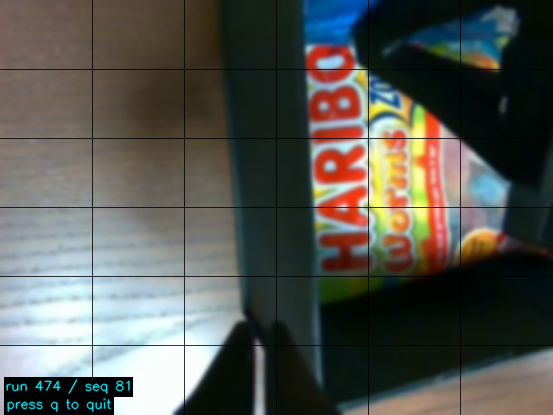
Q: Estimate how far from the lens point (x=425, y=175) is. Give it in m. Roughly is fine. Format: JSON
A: {"value_m": 0.17}
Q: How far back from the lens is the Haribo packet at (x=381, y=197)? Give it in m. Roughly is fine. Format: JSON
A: {"value_m": 0.17}
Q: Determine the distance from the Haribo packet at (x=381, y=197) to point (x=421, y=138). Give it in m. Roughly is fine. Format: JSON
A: {"value_m": 0.03}
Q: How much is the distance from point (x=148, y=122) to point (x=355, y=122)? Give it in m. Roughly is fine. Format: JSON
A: {"value_m": 0.09}
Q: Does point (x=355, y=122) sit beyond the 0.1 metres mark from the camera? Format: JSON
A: {"value": true}
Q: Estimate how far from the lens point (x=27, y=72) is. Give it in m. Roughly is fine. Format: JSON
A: {"value_m": 0.14}
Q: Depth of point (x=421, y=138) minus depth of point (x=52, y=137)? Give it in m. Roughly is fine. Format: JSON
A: {"value_m": 0.02}
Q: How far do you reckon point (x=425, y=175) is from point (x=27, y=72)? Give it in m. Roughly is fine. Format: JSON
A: {"value_m": 0.17}
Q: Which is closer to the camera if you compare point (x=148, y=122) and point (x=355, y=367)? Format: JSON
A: {"value": "point (x=355, y=367)"}
